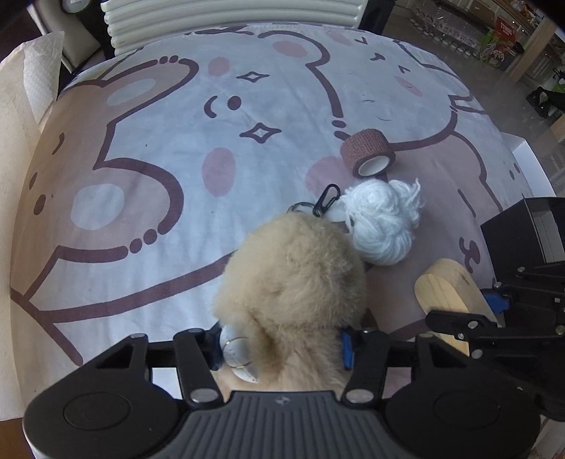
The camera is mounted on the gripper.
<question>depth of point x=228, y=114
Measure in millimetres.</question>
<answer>232 mm.</answer>
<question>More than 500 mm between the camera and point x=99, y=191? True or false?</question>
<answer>False.</answer>
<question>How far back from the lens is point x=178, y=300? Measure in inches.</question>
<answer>7.0 in.</answer>
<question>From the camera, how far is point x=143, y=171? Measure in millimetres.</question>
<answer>205 mm.</answer>
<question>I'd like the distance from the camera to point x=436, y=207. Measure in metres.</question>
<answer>0.225 m.</answer>
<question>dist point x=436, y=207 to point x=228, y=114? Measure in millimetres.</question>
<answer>227 mm.</answer>
